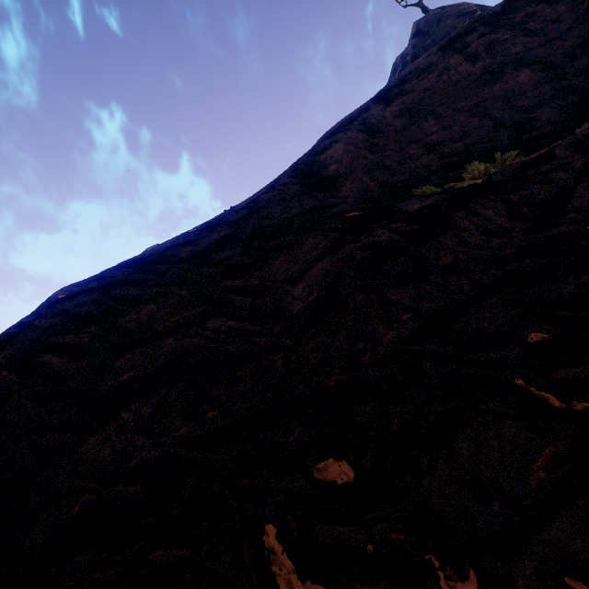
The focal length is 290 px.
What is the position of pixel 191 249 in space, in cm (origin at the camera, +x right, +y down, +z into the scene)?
(-247, -108, 710)

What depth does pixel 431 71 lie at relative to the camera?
35.4 feet

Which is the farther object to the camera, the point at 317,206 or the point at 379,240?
the point at 317,206

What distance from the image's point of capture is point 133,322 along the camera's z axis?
514 centimetres

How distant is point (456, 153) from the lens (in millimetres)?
8820

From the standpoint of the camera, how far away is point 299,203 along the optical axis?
8031mm

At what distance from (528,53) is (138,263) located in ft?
44.5

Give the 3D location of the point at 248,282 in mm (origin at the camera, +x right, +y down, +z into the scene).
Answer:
(-884, -241, 5715)

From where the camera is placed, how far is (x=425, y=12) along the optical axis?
21.8 meters

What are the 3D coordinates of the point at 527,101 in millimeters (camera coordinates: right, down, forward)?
(7012, -5795, 8852)

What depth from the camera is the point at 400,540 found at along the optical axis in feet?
7.63

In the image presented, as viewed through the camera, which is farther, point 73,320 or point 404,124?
point 404,124

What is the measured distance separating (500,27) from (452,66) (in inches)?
83.5

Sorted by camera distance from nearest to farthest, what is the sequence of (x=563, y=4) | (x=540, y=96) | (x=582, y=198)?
(x=582, y=198) → (x=540, y=96) → (x=563, y=4)

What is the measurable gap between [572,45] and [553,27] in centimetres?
117

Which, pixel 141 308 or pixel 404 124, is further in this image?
pixel 404 124

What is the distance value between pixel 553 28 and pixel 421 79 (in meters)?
4.08

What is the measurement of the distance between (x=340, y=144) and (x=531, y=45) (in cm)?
704

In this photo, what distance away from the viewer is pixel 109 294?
5.87 metres

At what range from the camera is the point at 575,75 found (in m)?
8.82

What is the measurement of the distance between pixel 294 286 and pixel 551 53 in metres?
11.8

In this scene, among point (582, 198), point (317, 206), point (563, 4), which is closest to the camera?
point (582, 198)

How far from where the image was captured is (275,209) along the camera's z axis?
26.3ft
